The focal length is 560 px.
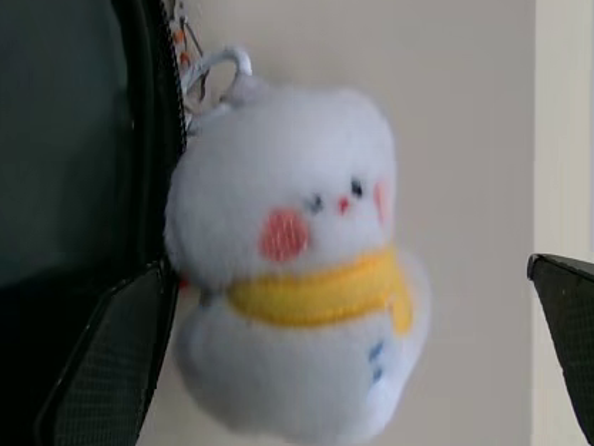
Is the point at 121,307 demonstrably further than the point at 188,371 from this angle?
No

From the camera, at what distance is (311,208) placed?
102 millimetres

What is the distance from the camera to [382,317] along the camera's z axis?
0.11 m

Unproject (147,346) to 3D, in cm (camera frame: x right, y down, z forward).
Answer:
(-2.3, 1.9, 8.6)

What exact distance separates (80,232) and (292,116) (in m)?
0.04

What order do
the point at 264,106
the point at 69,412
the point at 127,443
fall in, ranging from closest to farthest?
the point at 69,412
the point at 127,443
the point at 264,106

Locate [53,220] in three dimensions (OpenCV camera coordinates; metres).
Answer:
(-0.039, 0.000, 0.090)

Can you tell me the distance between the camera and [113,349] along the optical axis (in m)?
0.07

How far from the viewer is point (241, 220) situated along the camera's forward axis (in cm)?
10.2

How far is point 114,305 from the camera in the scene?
0.237ft

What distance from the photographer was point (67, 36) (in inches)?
3.55

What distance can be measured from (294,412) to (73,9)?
0.259 feet

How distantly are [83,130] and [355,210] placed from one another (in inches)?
1.97

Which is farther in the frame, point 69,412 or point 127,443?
point 127,443

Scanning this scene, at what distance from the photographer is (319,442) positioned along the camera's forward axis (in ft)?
0.35

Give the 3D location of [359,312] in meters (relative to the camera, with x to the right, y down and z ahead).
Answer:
(0.012, 0.017, 0.104)

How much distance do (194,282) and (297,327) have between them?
0.02 metres

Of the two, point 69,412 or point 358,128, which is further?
point 358,128

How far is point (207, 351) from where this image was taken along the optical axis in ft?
0.34

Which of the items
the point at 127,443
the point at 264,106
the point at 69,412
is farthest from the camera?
the point at 264,106

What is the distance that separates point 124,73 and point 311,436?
0.07m

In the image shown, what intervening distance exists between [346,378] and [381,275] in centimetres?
2.0

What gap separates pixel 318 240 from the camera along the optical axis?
102mm
